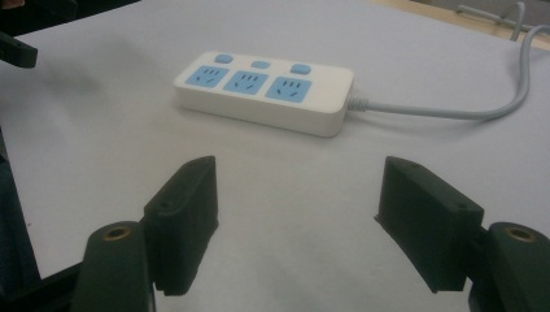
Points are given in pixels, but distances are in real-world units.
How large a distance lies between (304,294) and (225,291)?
0.047 meters

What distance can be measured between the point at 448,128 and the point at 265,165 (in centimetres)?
16.5

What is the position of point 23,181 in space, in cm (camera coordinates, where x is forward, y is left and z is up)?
(23.9, 21.4, -2.2)

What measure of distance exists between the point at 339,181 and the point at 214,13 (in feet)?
1.216

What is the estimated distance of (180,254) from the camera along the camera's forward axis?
69 millimetres

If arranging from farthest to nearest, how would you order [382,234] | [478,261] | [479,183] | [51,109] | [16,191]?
1. [51,109]
2. [16,191]
3. [479,183]
4. [382,234]
5. [478,261]

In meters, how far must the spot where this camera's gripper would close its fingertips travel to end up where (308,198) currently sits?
0.101

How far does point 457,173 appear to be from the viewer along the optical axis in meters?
0.215

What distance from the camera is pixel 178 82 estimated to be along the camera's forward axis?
0.272 metres

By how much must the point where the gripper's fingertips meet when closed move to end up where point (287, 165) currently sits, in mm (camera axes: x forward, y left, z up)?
(118, -2, -2)

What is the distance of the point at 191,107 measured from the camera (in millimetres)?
281

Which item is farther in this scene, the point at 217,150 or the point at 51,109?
the point at 51,109

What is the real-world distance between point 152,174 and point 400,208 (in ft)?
0.666

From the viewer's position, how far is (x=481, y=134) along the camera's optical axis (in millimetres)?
240

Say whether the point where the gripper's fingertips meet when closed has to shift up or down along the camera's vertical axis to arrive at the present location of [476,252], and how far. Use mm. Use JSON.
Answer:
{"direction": "down", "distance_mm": 17}

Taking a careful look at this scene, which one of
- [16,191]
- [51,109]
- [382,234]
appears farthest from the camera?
[51,109]

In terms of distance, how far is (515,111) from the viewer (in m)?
0.257

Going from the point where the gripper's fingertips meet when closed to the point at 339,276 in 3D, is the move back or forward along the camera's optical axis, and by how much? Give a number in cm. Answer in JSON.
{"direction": "forward", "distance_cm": 5.7}

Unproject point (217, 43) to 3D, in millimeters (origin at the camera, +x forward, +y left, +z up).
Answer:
(382, 78, 152)

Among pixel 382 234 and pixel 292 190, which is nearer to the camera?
pixel 382 234

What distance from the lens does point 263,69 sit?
0.276 m

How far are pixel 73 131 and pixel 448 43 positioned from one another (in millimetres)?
435

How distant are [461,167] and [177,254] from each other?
0.744ft

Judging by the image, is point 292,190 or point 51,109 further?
point 51,109

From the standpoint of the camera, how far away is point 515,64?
1.009ft

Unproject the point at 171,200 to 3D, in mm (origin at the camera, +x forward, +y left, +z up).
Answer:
(72, 26, -12)

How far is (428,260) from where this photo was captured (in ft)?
0.248
